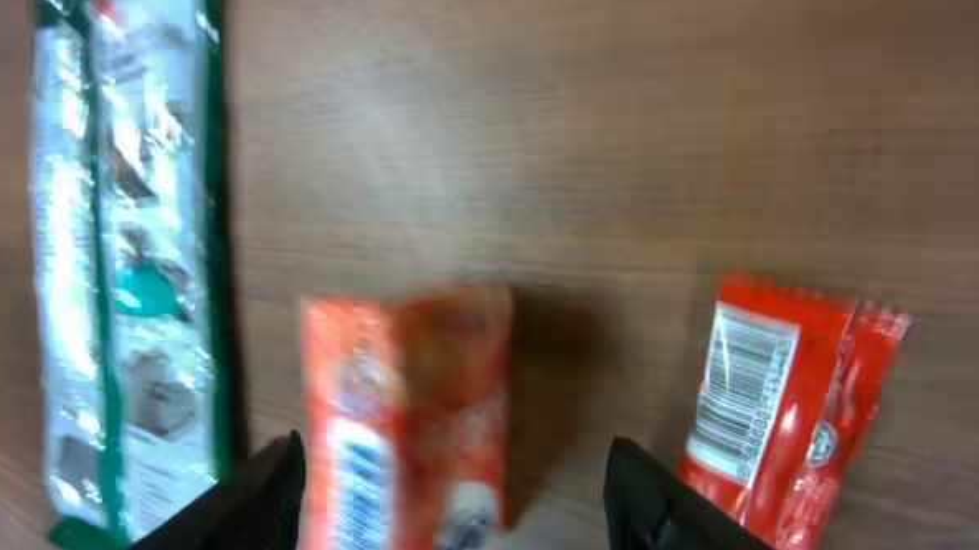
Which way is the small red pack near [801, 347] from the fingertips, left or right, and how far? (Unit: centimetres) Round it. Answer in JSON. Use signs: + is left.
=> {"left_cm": -7}
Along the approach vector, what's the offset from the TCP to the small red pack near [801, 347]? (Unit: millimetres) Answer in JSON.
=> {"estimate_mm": 17}
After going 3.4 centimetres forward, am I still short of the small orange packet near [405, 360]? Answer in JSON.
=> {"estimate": false}
